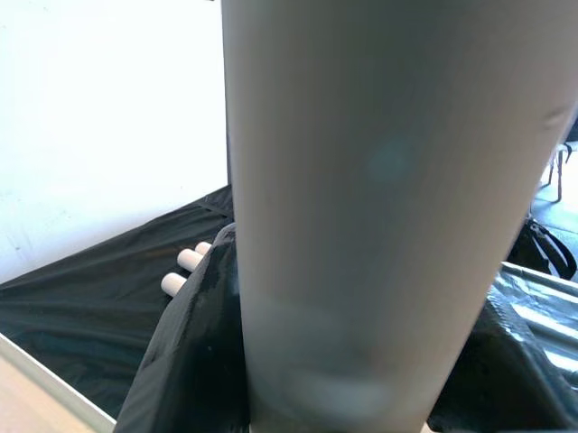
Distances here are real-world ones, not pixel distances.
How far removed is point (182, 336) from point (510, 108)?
54mm

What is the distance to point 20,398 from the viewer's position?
1.027 ft

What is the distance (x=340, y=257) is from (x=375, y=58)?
2.7cm

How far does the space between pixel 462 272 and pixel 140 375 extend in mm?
52

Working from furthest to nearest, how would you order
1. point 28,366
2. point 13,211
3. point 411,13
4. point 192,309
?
point 13,211, point 28,366, point 192,309, point 411,13

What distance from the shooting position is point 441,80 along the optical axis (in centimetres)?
4.1

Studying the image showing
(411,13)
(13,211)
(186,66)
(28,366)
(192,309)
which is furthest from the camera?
(186,66)

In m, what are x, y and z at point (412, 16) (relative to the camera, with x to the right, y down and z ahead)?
(0.012, -0.021, 0.038)

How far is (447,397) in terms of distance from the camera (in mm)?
61

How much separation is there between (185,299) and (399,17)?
5.2 cm

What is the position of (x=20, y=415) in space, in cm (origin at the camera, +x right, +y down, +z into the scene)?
(-22.2, 16.1, 29.8)

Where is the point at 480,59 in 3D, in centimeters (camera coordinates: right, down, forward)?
(2.0, -1.7, 4.0)

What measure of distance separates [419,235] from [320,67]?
2.5 centimetres

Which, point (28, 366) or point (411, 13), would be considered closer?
point (411, 13)

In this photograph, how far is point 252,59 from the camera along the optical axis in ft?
0.150

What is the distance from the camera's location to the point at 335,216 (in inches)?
1.96

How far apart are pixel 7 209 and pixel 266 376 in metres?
0.600

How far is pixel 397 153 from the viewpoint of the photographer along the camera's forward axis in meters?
0.045

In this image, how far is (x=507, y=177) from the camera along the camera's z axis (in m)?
0.048

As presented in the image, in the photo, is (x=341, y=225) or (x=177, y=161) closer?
(x=341, y=225)

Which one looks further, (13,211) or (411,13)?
(13,211)

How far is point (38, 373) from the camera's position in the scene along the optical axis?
335mm

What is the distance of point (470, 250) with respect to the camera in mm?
53
